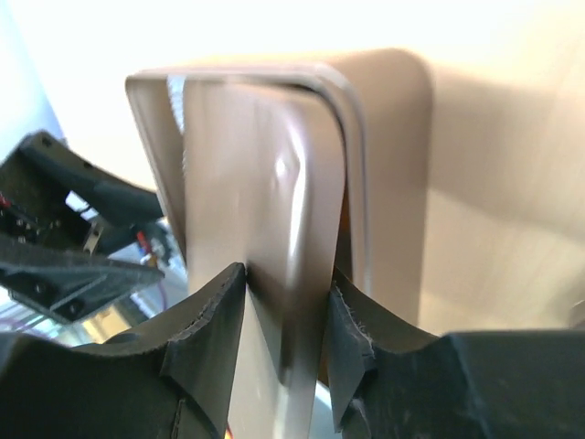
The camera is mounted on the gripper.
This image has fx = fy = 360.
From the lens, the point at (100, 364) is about 4 cm away.
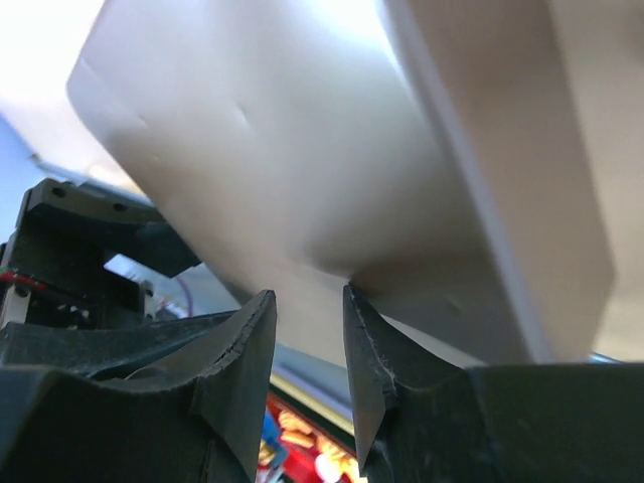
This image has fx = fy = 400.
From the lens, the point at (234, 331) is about 10 cm away.
